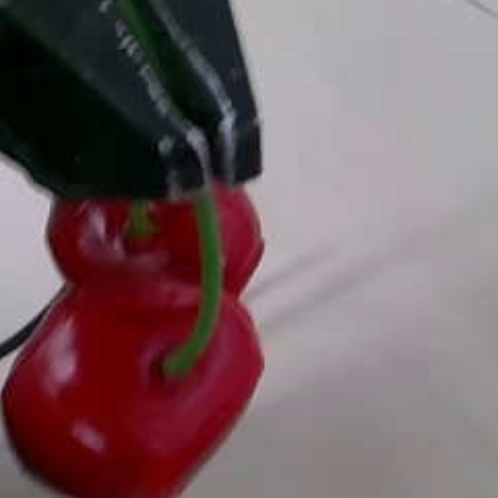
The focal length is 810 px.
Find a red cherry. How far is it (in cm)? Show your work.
Pixel: (116, 432)
Edge pixels: (41, 325), (218, 443)
Apparent span = √((218 − 41)² + (443 − 325)²) = 213 px
Physical span ≈ 2.6 cm
Depth = focal length × physical span / apparent span = 810 × 2.6 / 213 = 9.9 cm
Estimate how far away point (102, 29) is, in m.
0.07
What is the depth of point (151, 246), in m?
0.09
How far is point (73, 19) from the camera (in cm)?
7.3
